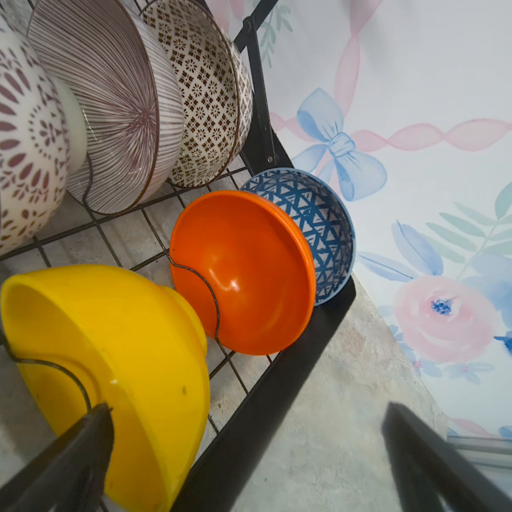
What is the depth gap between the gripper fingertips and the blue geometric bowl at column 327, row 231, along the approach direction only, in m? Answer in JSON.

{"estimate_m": 0.189}

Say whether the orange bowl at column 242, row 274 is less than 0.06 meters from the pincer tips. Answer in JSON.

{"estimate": false}

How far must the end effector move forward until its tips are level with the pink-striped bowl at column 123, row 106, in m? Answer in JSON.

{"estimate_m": 0.169}

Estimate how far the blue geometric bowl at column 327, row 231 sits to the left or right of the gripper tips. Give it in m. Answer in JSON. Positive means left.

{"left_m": -0.077}

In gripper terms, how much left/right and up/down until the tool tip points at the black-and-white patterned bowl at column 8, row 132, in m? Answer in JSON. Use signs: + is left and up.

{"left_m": 0.081, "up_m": 0.079}

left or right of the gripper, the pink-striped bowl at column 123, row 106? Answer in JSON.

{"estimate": "left"}

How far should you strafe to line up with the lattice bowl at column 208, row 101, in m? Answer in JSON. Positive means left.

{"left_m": 0.033}

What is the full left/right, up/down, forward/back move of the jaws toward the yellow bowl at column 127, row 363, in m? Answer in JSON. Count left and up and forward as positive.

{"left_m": 0.038, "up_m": 0.016, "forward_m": 0.007}

